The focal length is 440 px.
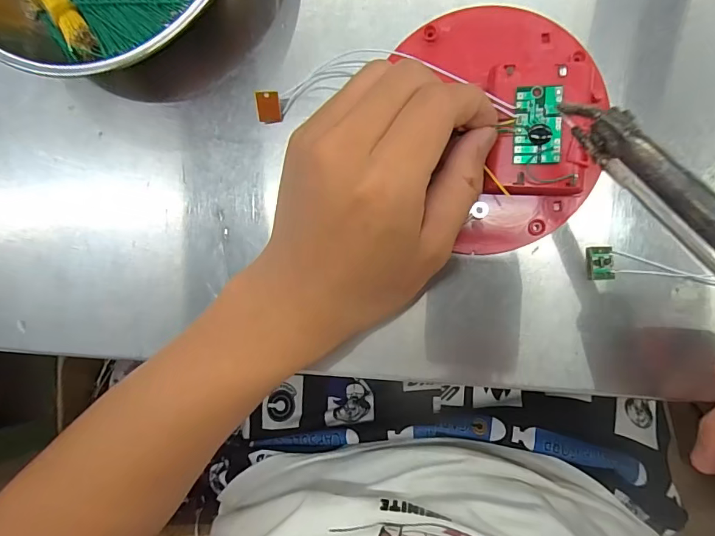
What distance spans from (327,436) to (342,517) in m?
0.081

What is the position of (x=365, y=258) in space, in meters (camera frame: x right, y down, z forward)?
(0.004, -0.004, 0.174)

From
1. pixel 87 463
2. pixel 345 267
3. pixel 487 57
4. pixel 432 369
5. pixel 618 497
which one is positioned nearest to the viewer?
pixel 345 267

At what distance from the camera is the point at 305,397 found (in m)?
0.382

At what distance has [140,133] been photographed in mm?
270

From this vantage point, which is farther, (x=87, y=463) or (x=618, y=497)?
(x=618, y=497)

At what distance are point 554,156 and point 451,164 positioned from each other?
0.052m

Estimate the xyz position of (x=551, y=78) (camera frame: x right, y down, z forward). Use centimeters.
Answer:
(9.0, -8.8, 19.9)

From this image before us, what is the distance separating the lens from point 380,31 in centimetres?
23.7

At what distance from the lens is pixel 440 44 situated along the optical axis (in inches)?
8.89

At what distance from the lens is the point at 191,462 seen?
25.6 centimetres

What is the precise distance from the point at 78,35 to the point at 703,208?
31.7cm

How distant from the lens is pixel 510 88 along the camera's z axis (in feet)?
0.669

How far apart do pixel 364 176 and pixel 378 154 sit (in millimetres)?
11

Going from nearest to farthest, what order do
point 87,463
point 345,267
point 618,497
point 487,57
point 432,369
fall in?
point 345,267
point 487,57
point 87,463
point 618,497
point 432,369

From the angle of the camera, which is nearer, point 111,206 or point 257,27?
point 111,206

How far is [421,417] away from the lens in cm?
36.9

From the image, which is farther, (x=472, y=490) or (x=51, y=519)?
(x=472, y=490)

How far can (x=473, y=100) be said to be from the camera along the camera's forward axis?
6.82 inches

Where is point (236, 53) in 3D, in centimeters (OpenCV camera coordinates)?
(-8.0, -14.3, 30.2)

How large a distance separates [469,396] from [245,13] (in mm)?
332

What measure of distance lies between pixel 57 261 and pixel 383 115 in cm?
23.8

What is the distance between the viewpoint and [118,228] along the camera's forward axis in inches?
10.62
